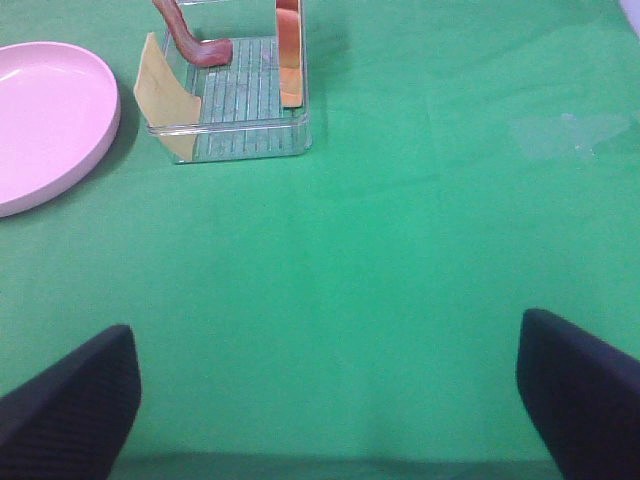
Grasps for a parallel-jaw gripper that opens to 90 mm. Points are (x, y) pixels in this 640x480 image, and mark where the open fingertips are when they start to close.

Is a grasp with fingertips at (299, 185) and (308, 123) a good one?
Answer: No

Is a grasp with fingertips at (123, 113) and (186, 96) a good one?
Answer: Yes

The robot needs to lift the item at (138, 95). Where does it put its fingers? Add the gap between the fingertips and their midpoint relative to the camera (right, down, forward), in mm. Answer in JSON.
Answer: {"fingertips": [[192, 176], [230, 115]], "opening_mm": 73, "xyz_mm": [-92, -66, 430]}

